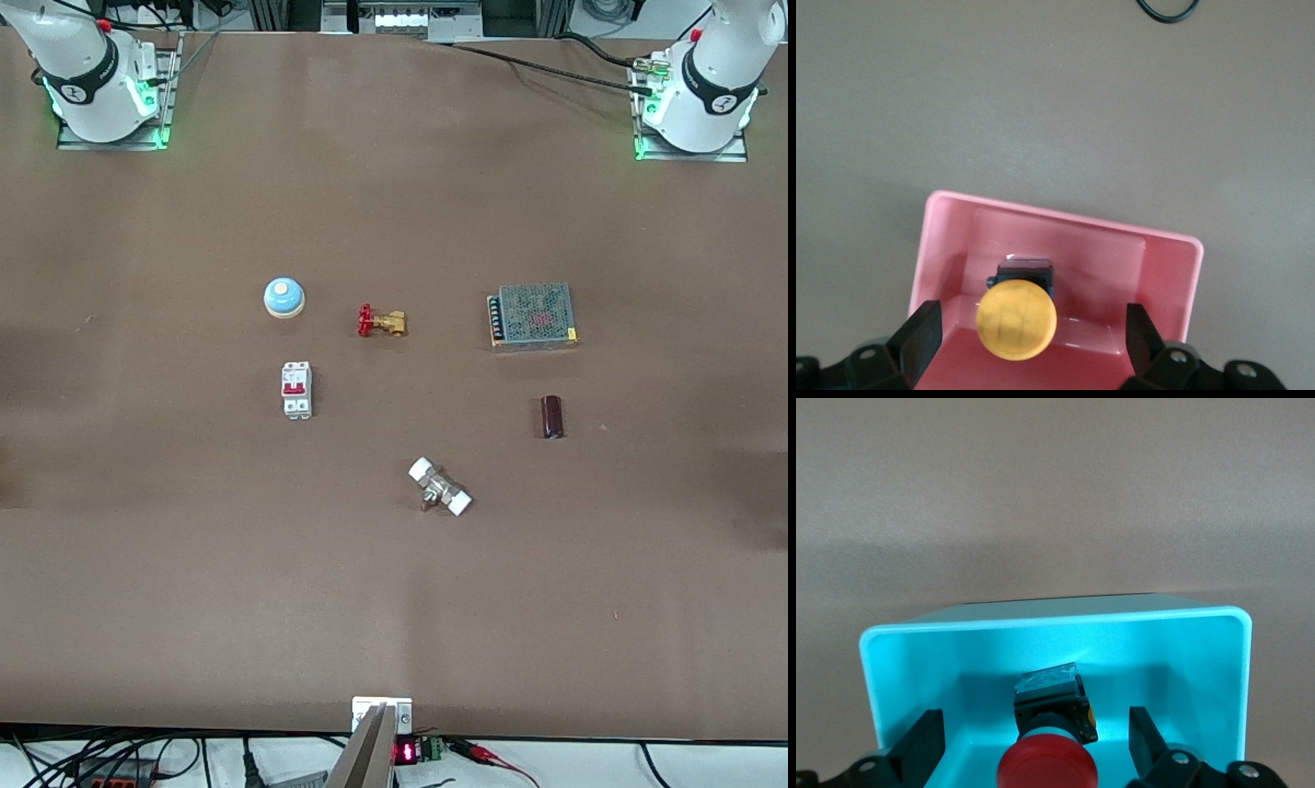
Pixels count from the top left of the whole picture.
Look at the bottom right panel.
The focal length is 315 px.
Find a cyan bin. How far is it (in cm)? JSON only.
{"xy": [1218, 667], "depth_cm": 13.3}
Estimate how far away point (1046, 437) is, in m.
0.170
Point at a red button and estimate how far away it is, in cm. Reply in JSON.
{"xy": [1048, 768], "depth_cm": 11.5}
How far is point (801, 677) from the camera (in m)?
0.199
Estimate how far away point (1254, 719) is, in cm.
19.9
